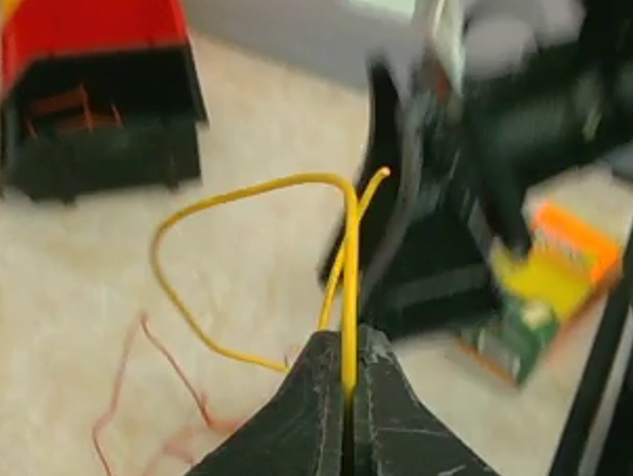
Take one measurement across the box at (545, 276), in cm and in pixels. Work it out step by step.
Actual size ≈ 13.2 cm
Edge pixels: (477, 356), (588, 227)
Size in pixels = √((588 − 477)² + (356 − 227)²) = 170 px
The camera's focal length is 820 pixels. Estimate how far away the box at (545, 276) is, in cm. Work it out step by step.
Distance = focal length × actual size / size in pixels = 820 × 13.2 / 170 = 63.7 cm
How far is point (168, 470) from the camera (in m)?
0.555
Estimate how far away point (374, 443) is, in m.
0.092
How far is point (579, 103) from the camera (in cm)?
33.9
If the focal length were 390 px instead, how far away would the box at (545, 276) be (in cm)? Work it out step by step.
Distance = focal length × actual size / size in pixels = 390 × 13.2 / 170 = 30.3 cm
